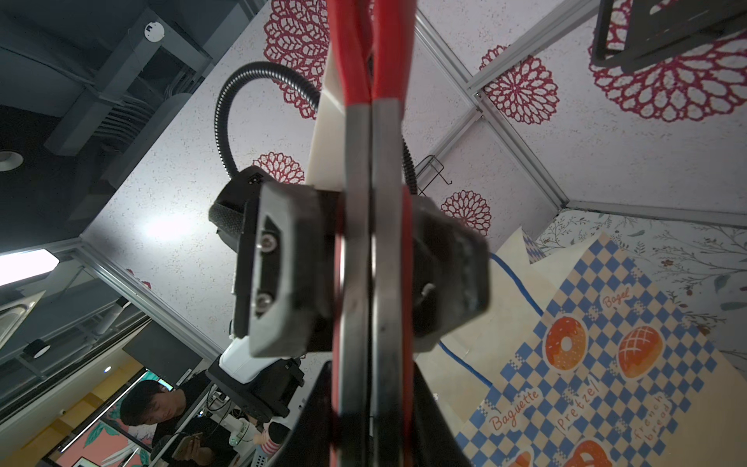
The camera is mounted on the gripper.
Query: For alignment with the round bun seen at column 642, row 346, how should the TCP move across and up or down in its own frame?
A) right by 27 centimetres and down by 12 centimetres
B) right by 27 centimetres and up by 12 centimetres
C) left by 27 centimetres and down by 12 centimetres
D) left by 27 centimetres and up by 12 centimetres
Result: A
